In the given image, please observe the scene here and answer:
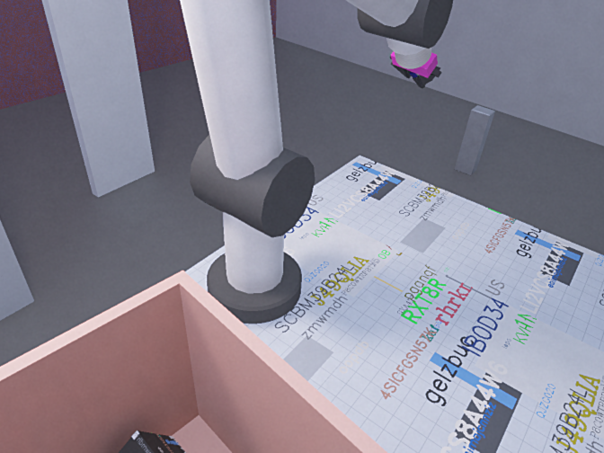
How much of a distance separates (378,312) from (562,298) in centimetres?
30.9

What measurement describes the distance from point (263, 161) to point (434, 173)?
2230 millimetres

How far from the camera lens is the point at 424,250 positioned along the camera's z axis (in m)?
0.830

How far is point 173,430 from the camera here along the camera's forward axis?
54.0 cm

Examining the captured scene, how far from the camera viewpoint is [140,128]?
2296 mm

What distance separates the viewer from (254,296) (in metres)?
0.676

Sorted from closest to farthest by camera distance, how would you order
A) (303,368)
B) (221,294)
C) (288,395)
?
(288,395)
(303,368)
(221,294)

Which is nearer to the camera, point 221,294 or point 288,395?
point 288,395

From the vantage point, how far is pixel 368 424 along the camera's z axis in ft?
1.855

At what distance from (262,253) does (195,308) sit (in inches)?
8.51

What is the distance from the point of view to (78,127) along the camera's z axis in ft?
6.756

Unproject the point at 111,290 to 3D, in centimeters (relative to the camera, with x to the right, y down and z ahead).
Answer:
(-71.2, 24.1, 180.6)

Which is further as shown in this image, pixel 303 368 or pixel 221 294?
pixel 221 294

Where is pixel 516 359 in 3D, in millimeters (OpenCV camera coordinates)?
(301, 186, 651)

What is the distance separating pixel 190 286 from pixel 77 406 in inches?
5.40

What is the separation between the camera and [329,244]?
0.829 m

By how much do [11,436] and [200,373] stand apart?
168mm

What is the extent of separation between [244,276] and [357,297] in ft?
0.606

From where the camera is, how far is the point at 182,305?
0.448 meters

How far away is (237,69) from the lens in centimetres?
46.1

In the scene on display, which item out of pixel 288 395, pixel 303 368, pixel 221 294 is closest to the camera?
pixel 288 395

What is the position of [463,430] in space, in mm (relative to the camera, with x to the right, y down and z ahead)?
(195, 247, 563)
